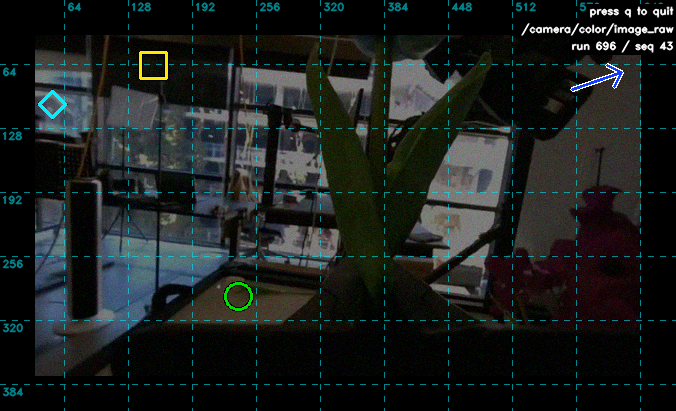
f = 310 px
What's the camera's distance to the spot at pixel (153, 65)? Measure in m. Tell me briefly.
It's roughly 2.96 meters from the lens.
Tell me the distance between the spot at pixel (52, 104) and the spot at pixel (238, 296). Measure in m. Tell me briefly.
Around 3.66 meters.
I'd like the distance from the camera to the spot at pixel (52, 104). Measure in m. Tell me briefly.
It's 3.00 meters away.
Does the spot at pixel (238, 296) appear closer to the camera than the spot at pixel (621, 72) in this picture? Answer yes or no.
yes
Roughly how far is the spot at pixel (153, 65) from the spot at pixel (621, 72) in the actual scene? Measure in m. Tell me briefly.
My estimate is 4.39 meters.
